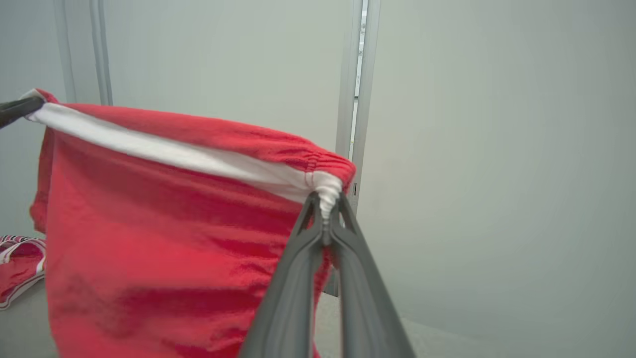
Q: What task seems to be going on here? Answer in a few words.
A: Holding up and handling clothing
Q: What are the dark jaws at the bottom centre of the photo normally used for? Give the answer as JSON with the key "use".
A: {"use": "gripping and holding objects"}
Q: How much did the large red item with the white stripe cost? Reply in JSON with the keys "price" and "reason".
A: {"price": null, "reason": "I can't tell the price from the photo; no tag or label shows it."}
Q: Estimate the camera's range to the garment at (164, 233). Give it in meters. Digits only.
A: 0.159
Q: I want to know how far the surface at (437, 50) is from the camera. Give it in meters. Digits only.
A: 0.439
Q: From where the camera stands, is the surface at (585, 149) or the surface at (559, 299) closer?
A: surface at (585, 149)
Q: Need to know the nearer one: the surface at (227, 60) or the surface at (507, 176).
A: surface at (507, 176)
